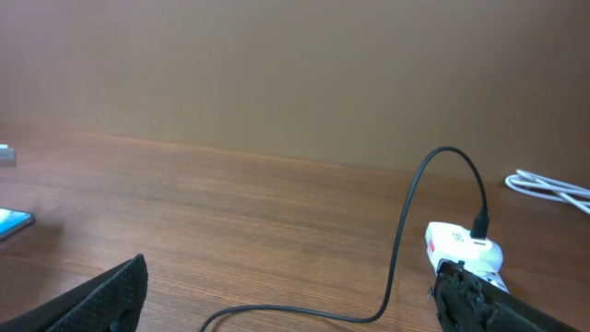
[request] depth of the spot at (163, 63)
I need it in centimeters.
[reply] around 61.0 centimeters
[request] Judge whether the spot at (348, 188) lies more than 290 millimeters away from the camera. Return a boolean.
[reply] true
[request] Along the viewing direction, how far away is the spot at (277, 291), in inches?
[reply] around 12.6 inches
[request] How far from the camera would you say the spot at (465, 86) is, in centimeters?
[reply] around 52.9 centimeters
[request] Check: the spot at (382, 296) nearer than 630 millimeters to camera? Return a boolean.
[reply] true
